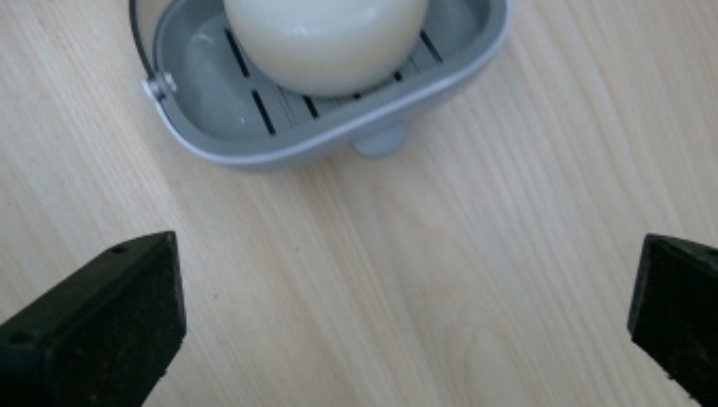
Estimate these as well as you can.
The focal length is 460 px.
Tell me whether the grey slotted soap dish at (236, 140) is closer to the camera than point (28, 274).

Yes

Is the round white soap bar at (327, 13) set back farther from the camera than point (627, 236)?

No

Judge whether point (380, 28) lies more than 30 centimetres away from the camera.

No

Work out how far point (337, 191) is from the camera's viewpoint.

About 21.6 centimetres

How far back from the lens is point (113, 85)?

About 20.2 centimetres

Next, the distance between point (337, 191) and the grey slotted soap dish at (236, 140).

About 6.3 centimetres

